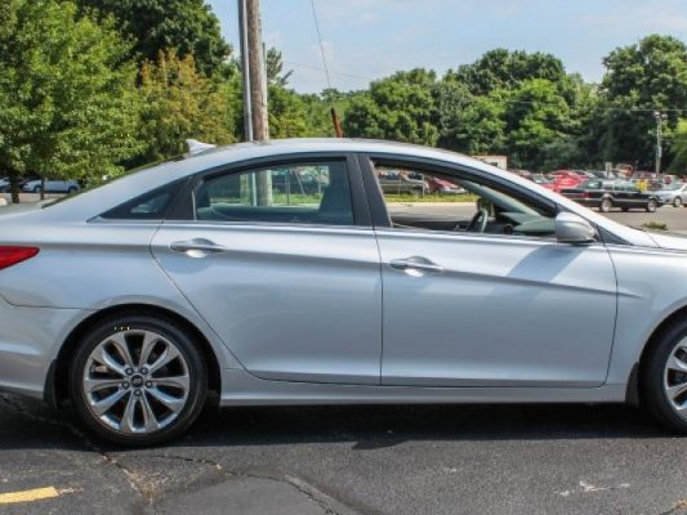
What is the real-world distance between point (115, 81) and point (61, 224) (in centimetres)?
1696

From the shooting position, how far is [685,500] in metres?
3.90

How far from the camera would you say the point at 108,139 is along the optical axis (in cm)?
1882

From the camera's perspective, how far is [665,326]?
475cm

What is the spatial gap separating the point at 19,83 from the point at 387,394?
13993 millimetres

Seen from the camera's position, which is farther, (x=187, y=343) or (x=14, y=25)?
(x=14, y=25)

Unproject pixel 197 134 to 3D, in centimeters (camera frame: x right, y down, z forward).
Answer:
(-622, -526, 3853)

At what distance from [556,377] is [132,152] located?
18130 mm

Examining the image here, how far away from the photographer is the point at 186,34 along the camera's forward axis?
48.7m

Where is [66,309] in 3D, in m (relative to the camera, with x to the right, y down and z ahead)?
(-1.39, 0.26, 4.53)

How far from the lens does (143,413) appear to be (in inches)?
181

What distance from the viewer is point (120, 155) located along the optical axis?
1944cm

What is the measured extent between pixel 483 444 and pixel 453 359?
491mm

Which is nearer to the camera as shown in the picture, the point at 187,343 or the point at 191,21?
the point at 187,343

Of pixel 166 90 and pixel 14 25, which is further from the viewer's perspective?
pixel 166 90

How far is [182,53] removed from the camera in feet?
160

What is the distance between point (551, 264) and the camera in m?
4.69

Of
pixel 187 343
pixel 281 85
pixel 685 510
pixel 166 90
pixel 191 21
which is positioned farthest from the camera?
pixel 281 85

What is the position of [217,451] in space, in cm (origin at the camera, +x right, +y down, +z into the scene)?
(-65, 100, 462)

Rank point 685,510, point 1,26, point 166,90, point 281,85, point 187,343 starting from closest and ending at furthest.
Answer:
point 685,510
point 187,343
point 1,26
point 166,90
point 281,85

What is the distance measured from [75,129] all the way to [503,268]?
45.7 feet

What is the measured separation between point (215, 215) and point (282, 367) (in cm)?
88

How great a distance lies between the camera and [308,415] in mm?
5309
